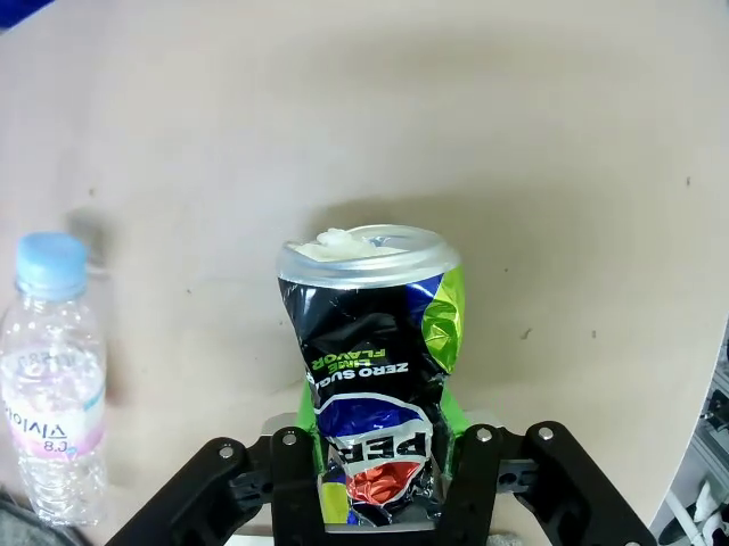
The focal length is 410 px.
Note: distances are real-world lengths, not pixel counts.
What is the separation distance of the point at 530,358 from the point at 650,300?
66 millimetres

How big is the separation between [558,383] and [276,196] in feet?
0.490

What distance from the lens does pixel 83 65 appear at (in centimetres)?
13.2

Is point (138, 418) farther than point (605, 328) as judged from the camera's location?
Yes

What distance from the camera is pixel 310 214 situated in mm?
153

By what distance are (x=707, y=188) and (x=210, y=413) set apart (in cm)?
26.3

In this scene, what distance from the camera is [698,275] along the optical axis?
0.156 meters

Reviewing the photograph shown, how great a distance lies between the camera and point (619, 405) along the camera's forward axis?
0.179 m

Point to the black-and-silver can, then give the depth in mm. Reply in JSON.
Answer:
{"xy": [371, 330], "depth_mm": 111}

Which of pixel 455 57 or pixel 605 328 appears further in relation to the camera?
pixel 605 328

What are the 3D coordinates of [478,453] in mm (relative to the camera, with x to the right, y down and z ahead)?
(28, 42, 93)

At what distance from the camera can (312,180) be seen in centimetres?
14.9

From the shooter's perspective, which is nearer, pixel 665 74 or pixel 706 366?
pixel 665 74

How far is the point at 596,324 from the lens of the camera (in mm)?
165

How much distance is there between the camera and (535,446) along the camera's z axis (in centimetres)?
9.4

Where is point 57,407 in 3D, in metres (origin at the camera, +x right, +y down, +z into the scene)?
(-0.130, 0.054, 0.135)

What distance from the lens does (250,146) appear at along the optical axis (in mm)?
145

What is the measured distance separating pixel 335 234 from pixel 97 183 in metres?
0.118
